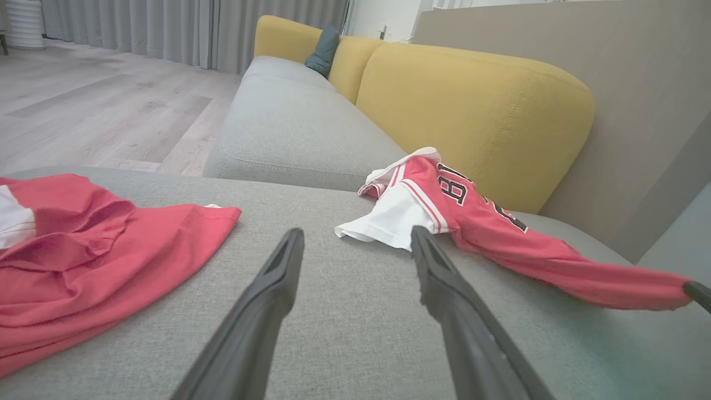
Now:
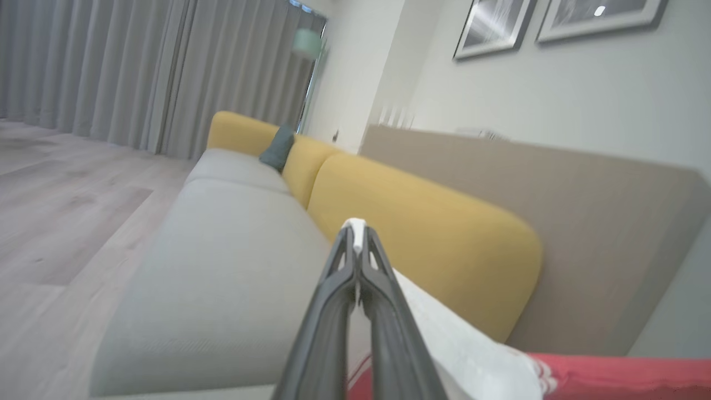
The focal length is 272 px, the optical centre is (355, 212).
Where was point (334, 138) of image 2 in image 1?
[382, 34]
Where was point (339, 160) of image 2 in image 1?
[388, 49]
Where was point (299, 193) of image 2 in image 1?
[347, 91]
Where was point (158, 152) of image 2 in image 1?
[209, 67]
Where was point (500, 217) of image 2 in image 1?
[552, 69]
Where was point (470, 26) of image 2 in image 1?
out of view
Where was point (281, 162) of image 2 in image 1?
[327, 65]
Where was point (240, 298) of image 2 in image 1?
[305, 141]
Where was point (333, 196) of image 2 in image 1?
[380, 85]
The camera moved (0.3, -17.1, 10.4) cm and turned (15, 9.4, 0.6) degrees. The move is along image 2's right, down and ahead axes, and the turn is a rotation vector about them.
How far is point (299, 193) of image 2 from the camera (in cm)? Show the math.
Match in image 1: (347, 91)
Lens distortion: small
Without the rotation = (347, 91) rotated by (-15, -9.4, -0.6) degrees = (303, 168)
Parallax in y = 168 - 193 = -25 px
Pixels from centre = 168 - 212 = -44 px
Depth = (focal length * move down - pixels from centre * move ahead) / parallax = (272 * (-17.1) - (-44) * 10.4) / (-25) = (-4651.2 - (-457.6)) / (-25) = -4193.6 / (-25) = 167.7 cm
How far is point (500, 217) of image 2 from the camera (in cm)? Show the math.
Match in image 1: (552, 69)
Lens distortion: too large to triangulate
Estimated depth ≈ 64.1 cm
